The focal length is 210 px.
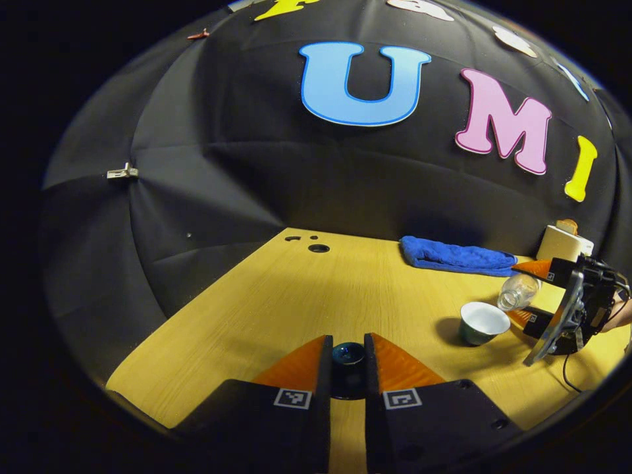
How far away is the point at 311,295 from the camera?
0.336m

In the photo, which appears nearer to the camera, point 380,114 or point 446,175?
point 380,114

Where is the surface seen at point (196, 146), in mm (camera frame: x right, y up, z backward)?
(-369, 306, -507)

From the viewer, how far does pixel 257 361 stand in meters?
0.192

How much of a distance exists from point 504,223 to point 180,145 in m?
1.017

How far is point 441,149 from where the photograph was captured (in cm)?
41.2

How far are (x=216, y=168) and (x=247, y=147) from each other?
12.1 centimetres

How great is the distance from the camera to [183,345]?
0.626 ft

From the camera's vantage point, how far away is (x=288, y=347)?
0.218m

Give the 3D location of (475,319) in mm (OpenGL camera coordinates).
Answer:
(211, -127, -202)

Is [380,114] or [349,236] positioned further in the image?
[349,236]

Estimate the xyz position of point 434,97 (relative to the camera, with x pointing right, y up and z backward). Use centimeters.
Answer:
(26.9, 39.5, -34.6)

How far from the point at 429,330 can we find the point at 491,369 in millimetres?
121

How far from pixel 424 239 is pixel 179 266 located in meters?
0.752

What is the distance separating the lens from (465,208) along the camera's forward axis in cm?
47.2

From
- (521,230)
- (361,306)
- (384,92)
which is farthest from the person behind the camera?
(521,230)

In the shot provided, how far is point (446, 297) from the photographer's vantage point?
32.3 centimetres

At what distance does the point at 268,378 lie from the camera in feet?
0.272

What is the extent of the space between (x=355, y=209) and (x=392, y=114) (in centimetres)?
30.6

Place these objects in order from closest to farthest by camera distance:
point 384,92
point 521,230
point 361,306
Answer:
point 361,306, point 384,92, point 521,230

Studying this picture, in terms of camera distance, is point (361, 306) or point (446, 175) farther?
point (446, 175)

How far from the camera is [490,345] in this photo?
0.604ft

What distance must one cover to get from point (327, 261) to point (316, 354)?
14.30 inches
